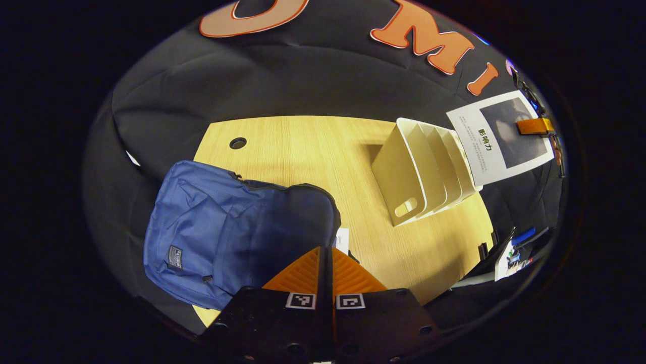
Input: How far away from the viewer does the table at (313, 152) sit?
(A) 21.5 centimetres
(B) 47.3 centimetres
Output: B
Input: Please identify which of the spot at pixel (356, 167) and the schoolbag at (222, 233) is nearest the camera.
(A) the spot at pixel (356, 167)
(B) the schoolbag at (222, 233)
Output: B
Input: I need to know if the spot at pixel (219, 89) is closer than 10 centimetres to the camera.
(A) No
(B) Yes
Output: A
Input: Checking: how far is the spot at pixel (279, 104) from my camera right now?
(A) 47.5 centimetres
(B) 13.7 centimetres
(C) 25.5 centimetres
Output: A
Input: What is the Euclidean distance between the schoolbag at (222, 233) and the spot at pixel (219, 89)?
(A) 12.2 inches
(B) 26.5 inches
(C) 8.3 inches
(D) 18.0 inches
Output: D
